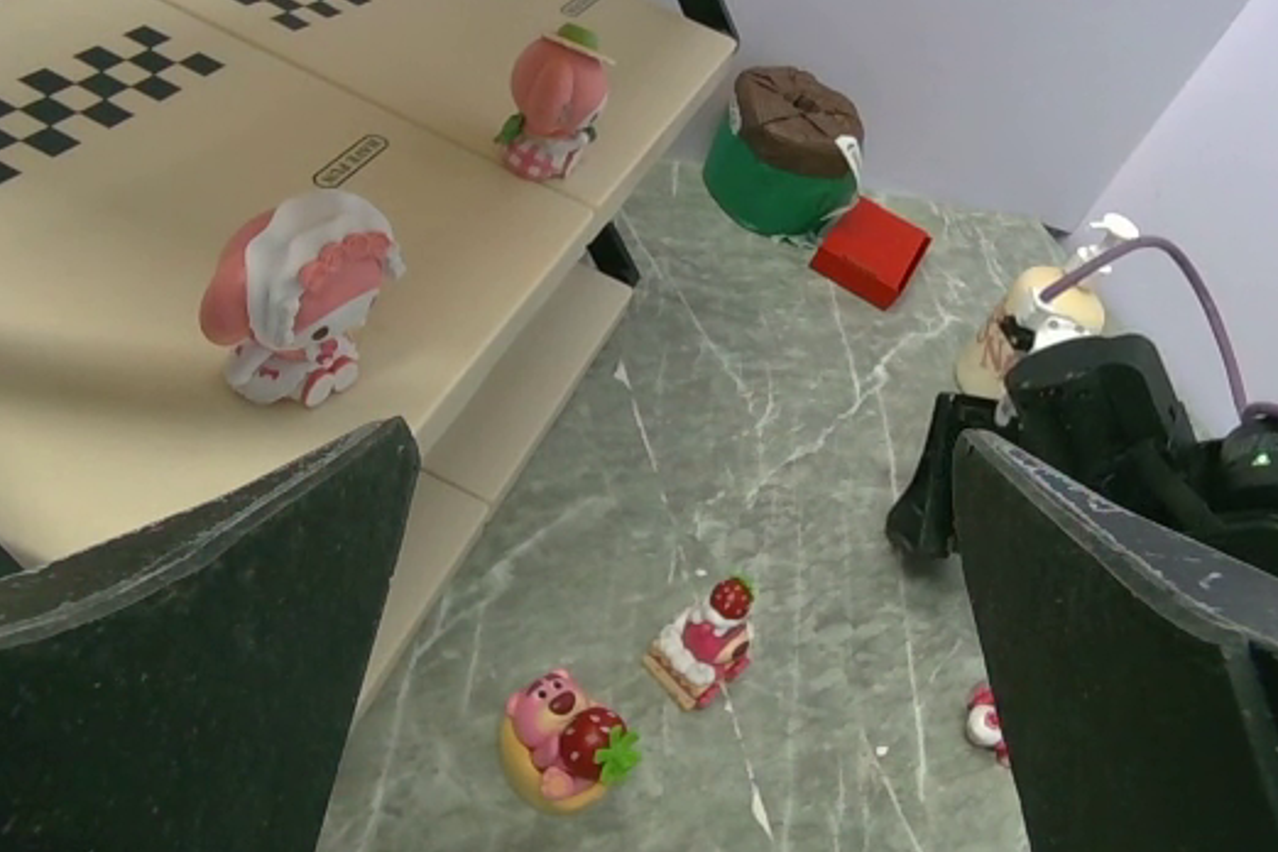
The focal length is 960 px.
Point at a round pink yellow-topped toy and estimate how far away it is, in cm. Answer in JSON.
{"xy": [564, 743], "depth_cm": 42.8}
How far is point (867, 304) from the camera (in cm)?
86.3
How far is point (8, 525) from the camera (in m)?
0.222
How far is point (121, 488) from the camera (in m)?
0.239
